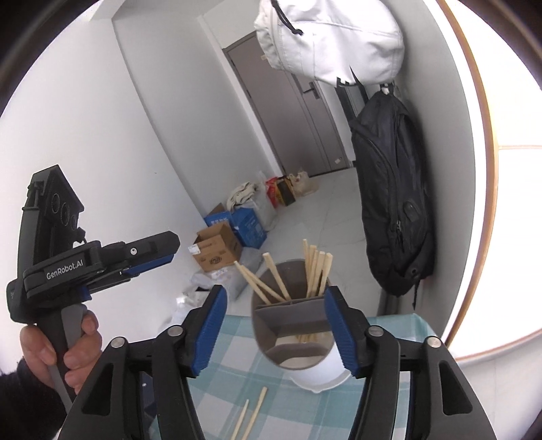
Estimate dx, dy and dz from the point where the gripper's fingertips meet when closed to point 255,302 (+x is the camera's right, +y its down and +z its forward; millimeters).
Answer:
(-29, 52, 133)

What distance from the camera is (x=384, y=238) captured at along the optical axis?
376 millimetres

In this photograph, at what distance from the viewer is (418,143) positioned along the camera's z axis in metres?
0.279

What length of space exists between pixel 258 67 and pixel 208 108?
88.8 centimetres

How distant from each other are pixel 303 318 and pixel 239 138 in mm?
2118

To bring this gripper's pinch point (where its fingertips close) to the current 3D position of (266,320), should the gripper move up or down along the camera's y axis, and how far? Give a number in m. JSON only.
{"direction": "down", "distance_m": 0.077}

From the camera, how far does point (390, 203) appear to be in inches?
12.44

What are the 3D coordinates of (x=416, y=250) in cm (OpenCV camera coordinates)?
(28.4, 3.2, 35.7)

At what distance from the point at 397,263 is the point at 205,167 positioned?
1550 mm

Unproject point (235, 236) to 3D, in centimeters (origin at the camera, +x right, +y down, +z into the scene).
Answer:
(-28.3, 0.8, 139.4)

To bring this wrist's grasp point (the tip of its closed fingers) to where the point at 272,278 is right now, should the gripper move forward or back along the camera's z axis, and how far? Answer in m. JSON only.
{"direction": "forward", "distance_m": 0.139}

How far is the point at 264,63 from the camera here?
1782 mm

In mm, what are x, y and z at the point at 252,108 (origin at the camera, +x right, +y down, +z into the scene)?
(-290, -1507, 2151)

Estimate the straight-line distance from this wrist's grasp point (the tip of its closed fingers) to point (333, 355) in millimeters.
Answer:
135

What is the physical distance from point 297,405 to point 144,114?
1.611m

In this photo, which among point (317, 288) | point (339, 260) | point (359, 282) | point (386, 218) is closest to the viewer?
point (317, 288)

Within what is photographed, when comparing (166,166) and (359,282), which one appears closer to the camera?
(359,282)

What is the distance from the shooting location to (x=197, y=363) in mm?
66

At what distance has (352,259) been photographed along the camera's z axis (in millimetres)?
1048

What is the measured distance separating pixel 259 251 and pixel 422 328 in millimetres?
1171

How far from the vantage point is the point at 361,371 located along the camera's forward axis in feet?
0.206

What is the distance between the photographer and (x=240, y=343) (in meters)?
0.385

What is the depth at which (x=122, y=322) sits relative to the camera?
80.0 centimetres

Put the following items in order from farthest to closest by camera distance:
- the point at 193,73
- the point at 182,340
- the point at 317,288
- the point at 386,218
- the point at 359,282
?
1. the point at 193,73
2. the point at 359,282
3. the point at 386,218
4. the point at 317,288
5. the point at 182,340

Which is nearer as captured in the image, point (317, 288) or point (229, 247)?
point (317, 288)

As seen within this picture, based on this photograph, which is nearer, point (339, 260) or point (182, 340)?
point (182, 340)

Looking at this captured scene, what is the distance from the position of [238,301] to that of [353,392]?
98.8cm
